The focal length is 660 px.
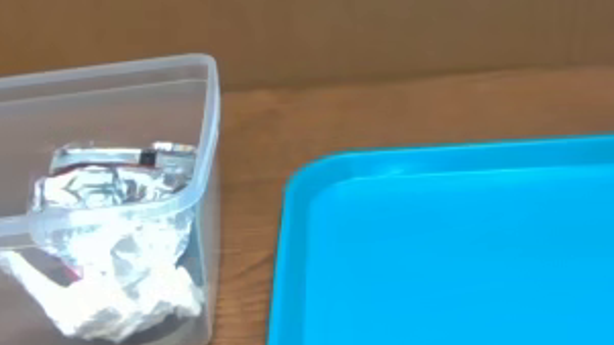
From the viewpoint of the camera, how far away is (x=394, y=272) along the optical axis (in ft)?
1.230

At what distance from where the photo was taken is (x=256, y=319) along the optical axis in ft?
1.160

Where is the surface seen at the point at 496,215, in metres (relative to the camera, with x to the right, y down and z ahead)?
(0.113, 0.026, 0.412)

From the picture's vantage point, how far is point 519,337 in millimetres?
326

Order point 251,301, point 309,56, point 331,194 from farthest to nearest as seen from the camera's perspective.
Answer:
point 309,56
point 331,194
point 251,301

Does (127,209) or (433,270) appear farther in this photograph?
(433,270)

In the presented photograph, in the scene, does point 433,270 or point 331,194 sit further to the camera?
point 331,194

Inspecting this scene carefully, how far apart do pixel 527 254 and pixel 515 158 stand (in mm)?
96

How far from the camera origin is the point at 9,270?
0.939 feet

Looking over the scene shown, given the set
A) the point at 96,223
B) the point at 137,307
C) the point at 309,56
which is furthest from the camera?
the point at 309,56

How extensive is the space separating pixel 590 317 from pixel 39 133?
1.141 feet

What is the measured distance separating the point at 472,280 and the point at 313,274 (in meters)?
0.086

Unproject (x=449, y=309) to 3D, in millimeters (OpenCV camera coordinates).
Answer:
(72, 70, 346)

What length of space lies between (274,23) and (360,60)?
0.085 meters

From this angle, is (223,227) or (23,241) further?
(223,227)

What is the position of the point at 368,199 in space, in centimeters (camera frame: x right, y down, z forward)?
(3.9, 1.7, 44.1)

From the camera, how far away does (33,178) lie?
0.450m

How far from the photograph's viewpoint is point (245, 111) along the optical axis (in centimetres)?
58.4

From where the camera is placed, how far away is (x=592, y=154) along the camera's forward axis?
45.3cm

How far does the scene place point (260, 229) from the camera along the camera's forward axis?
42.6cm

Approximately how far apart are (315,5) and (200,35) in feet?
0.359

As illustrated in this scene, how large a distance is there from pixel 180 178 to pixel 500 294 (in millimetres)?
186

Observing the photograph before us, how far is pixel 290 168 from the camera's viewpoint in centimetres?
49.1
